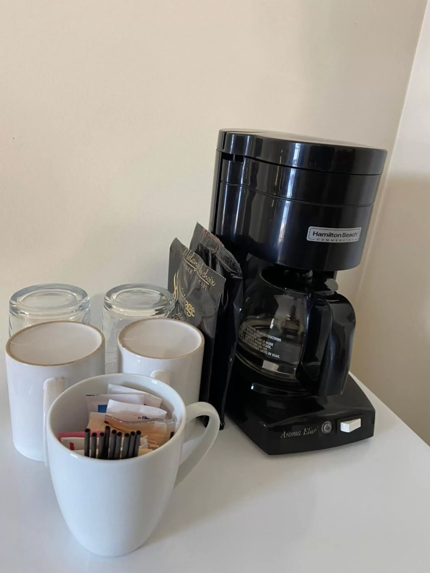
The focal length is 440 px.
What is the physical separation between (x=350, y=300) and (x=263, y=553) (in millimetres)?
667

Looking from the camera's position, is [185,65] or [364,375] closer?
[185,65]

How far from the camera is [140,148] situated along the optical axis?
2.26 feet

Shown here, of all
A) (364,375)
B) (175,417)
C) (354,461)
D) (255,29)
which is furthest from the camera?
(364,375)

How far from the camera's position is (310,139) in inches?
22.0

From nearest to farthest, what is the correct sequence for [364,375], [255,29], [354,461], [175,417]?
1. [175,417]
2. [354,461]
3. [255,29]
4. [364,375]

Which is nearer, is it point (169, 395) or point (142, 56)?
point (169, 395)

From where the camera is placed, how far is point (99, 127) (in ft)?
2.15

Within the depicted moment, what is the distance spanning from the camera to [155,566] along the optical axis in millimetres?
419

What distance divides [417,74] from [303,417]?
2.18 ft

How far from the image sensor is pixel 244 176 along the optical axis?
0.57 meters

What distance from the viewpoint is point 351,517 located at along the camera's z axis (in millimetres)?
490

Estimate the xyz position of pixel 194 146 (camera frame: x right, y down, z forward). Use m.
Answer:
(-0.03, -0.23, 0.72)

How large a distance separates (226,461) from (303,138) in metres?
0.42

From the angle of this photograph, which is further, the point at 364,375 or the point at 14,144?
the point at 364,375

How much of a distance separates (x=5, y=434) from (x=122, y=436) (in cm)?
26

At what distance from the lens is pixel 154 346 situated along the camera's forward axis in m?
0.56

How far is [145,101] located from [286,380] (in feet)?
1.52

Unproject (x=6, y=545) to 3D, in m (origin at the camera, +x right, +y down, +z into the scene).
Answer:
(-0.20, 0.25, 0.42)

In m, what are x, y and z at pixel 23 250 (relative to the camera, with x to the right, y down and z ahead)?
(-0.30, -0.06, 0.68)

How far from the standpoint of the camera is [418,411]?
3.14 ft

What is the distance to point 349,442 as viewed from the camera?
60cm

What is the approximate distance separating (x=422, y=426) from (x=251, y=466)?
1.90 feet
